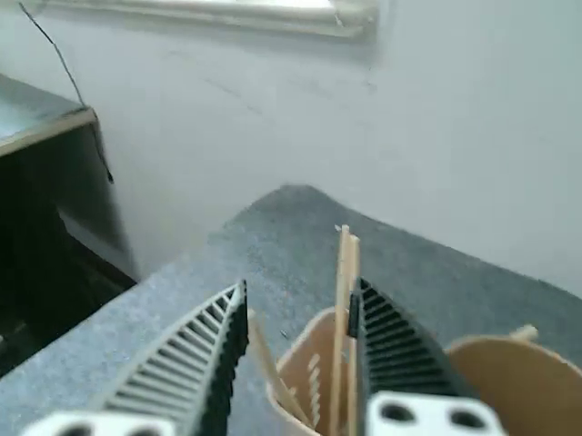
the surface at x=136, y=50 / the surface at x=563, y=232 distance: 71.2 cm.
farthest of the surface at x=86, y=212 and the surface at x=552, y=273: The surface at x=86, y=212.
farther one between the surface at x=93, y=362 and the surface at x=80, y=280: The surface at x=80, y=280.
nearer the camera, the surface at x=563, y=232 or the surface at x=136, y=50: The surface at x=563, y=232.
the surface at x=135, y=162 observed depth: 94.5 cm.
the surface at x=80, y=280 to the surface at x=86, y=212 straight line: 21.6 cm.
Euclidean distance the surface at x=135, y=162 to the surface at x=552, y=273: 83.2 cm.
